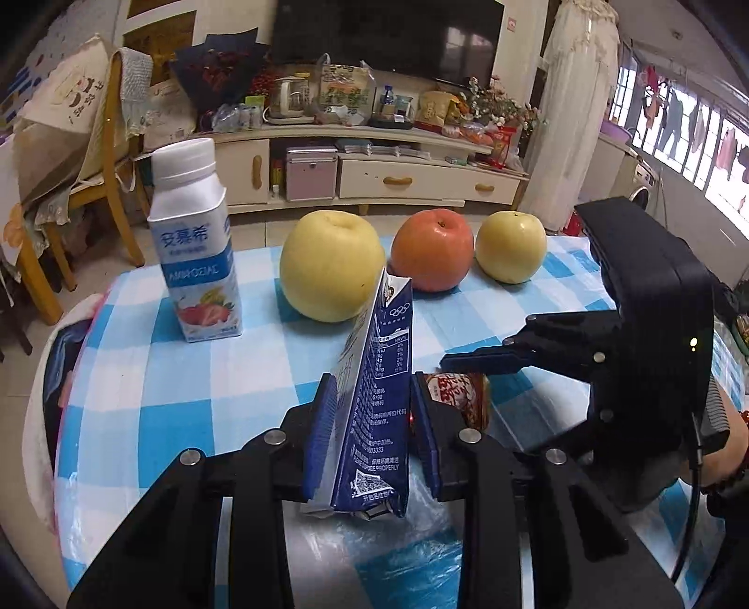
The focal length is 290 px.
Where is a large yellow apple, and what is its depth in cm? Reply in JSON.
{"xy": [330, 267], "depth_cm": 17.6}
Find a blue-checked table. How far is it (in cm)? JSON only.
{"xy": [187, 398], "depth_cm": 14.9}
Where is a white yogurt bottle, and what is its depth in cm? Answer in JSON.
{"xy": [197, 248], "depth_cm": 14.0}
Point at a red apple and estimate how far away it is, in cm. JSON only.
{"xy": [431, 248], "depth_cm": 22.6}
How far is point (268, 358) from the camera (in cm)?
18.4
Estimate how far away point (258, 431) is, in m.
0.145
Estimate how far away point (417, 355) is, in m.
0.205
